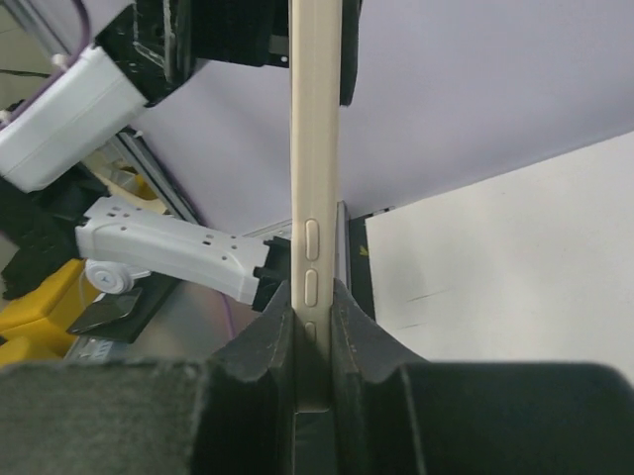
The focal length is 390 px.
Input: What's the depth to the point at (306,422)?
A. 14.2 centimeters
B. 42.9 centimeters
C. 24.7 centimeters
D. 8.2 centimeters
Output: B
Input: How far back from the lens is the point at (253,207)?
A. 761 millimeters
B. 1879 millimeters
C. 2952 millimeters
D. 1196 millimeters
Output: A
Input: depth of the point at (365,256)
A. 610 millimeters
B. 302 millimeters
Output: A
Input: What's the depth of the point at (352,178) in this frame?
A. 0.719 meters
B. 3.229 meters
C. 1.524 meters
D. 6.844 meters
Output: A
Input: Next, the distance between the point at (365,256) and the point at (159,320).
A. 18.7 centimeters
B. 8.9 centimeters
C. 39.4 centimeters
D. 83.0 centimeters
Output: C
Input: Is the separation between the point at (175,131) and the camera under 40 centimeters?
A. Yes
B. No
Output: B
